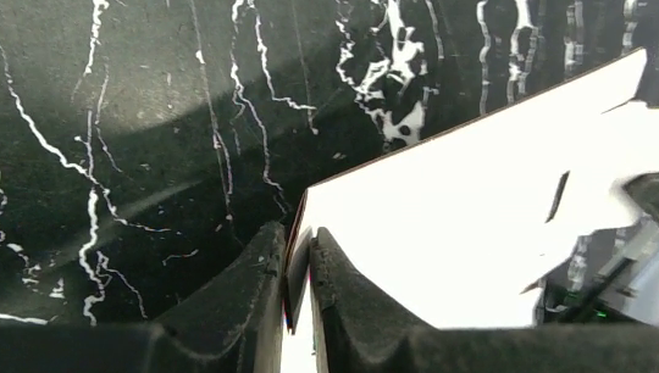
the paper box located at (480, 224) vs the spot at (136, 213) nearer camera ... spot at (136, 213)
farther from viewpoint the spot at (61, 305) vs the spot at (532, 167) ... spot at (532, 167)
the spot at (403, 34) observed depth (centimeters) ... 23
the spot at (559, 304) distance to camera (centimeters) ... 47
range the paper box located at (480, 224) to the spot at (14, 245) (centimeters) ... 16
